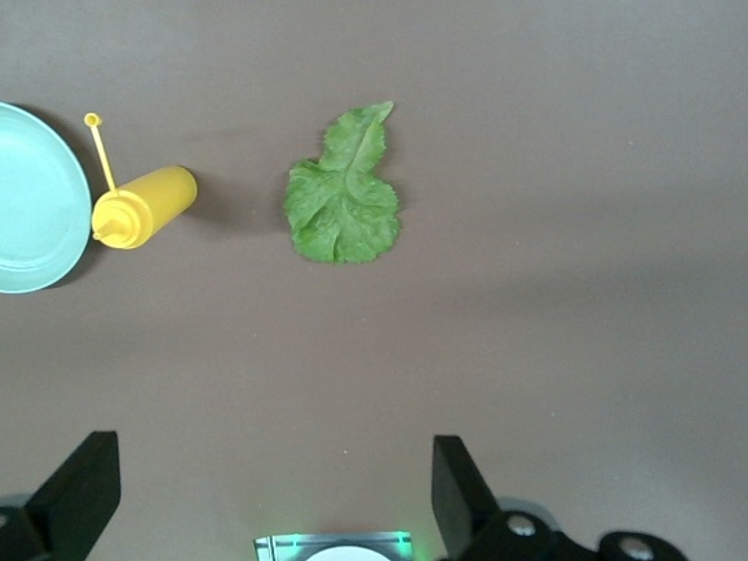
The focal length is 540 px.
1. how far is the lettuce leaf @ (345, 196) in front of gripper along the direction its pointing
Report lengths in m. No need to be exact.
0.38
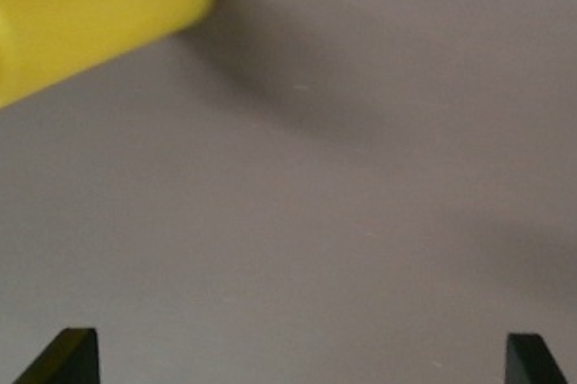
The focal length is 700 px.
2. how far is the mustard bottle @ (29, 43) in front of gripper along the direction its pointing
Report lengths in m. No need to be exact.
0.07
